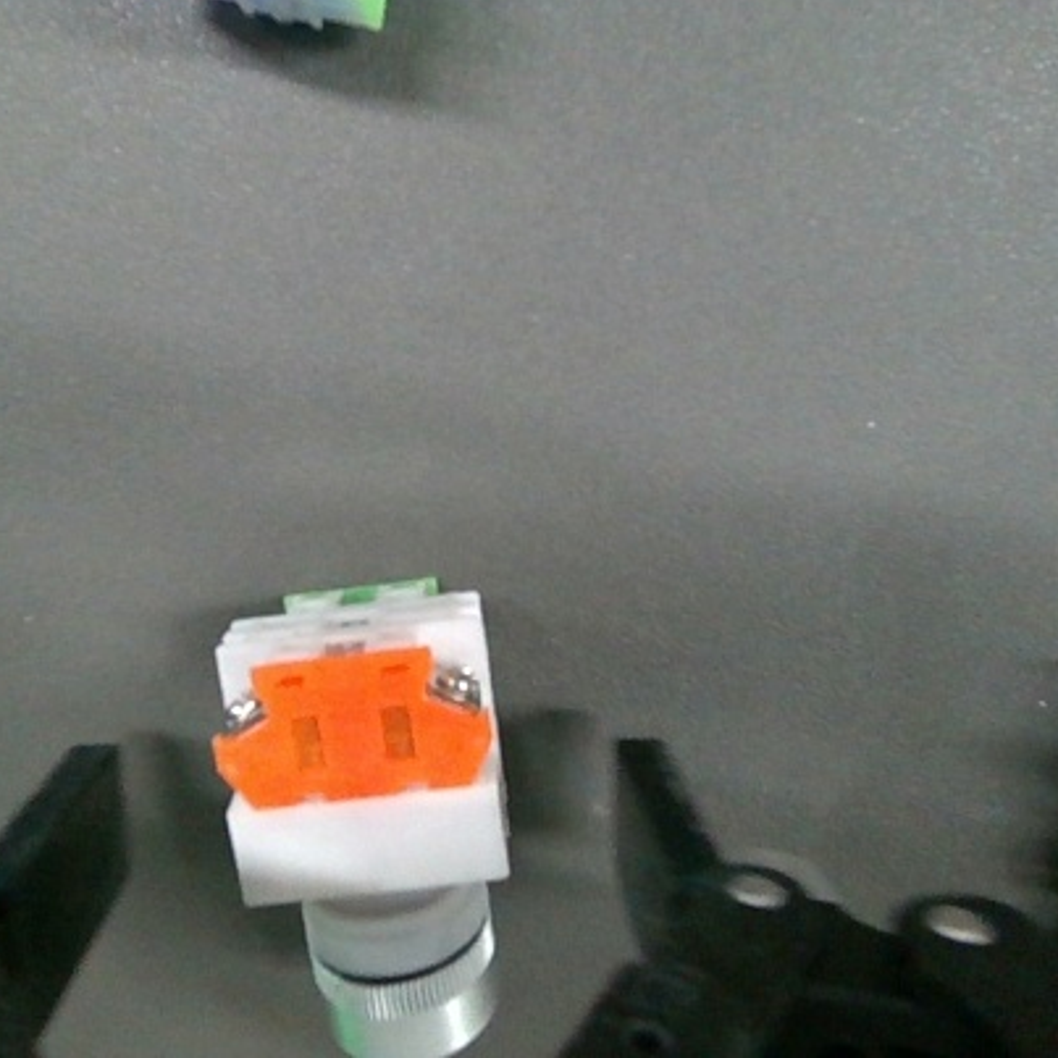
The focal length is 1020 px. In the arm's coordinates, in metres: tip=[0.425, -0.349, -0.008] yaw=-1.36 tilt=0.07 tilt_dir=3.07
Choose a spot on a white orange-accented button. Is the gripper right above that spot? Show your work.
White orange-accented button: at (360, 754)
Where the gripper would land: (372, 823)
Gap right in the image ≈ 0.001 m
Gap up in the image ≈ 0.025 m
Image right, in the arm's axes = (cos(yaw), sin(yaw)) = (cos(-1.36), sin(-1.36)) = (0.209, -0.978)
Image up, in the arm's axes = (-sin(yaw), cos(yaw)) = (0.978, 0.209)
Move = gap right * image right + gap up * image up = 0.001 * (0.209, -0.978) + 0.025 * (0.978, 0.209) = (0.025, 0.004) m
Target = tip + move = (0.425, -0.349) + (0.025, 0.004) = (0.450, -0.345) m
Distance to move = sqrt(0.025^2 + 0.004^2) = 0.025 m
Lined up (within 0.02 m)? 0.025 >= 0.02, so no
